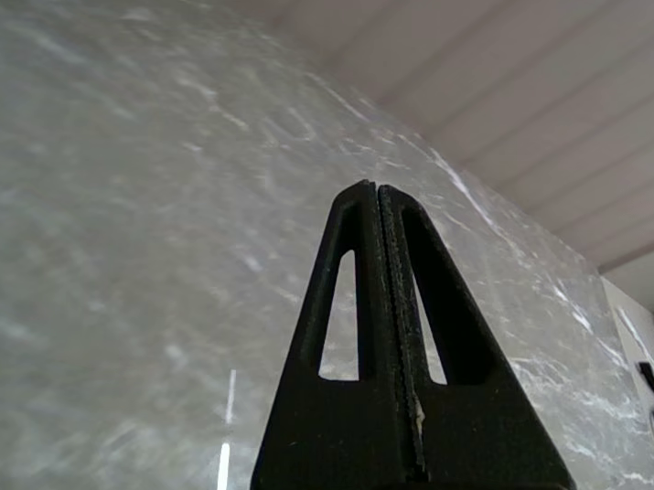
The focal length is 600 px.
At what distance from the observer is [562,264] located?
88.9 centimetres

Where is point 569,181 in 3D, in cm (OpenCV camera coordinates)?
(33.8, -8.9, 82.0)

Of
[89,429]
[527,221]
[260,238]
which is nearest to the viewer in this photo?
[89,429]

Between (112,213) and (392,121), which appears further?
(392,121)

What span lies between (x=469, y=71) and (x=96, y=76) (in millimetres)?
415

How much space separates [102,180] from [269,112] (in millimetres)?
204

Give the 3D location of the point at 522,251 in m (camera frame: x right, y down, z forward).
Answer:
(0.265, 0.009, 0.800)

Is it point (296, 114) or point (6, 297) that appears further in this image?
point (296, 114)

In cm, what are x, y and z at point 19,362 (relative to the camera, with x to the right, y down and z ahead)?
(-15.5, 5.9, 29.8)

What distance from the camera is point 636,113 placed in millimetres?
717

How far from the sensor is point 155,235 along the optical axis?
391mm

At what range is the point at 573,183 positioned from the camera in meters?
0.82

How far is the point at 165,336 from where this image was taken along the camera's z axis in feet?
1.19

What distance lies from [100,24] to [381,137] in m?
0.33

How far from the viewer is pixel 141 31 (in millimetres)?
473

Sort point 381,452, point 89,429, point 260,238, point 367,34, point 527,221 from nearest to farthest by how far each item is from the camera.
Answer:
point 381,452 < point 89,429 < point 260,238 < point 367,34 < point 527,221

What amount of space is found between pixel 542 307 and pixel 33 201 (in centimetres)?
62.4

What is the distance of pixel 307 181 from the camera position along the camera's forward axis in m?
0.54

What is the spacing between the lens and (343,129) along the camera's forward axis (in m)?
0.62

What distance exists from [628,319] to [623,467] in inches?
12.52

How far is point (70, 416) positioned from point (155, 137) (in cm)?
20.9

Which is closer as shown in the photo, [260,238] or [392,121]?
[260,238]

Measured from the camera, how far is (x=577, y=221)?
89.4 cm
